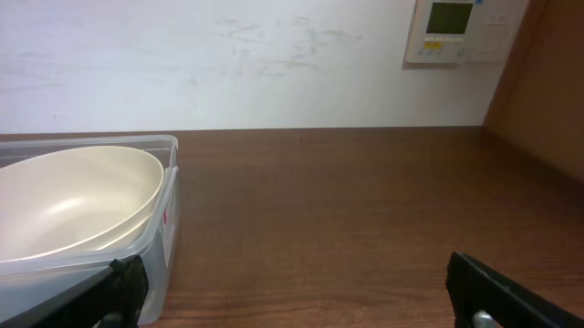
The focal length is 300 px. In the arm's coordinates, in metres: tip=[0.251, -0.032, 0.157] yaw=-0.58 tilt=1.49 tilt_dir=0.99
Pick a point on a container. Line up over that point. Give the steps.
Container: pixel (35, 278)
Spot straight below the gripper: below the picture
Gap right in the picture ≈ -0.156 m
Gap up in the picture ≈ 0.057 m
Picture right, in the arm's axes = (cos(yaw), sin(yaw)) = (cos(-0.58), sin(-0.58)) = (0.836, -0.548)
Picture up, in the arm's axes = (-sin(yaw), cos(yaw)) = (0.548, 0.836)
Move = gap right * picture right + gap up * picture up = -0.156 * (0.836, -0.548) + 0.057 * (0.548, 0.836) = (-0.099, 0.133) m
Goal = tip + move = (0.251, -0.032) + (-0.099, 0.133) = (0.152, 0.101) m
Distance to move = sqrt((-0.099)^2 + 0.133^2) = 0.166 m
Already lined up (within 0.02 m)? 0.166 >= 0.02, so no
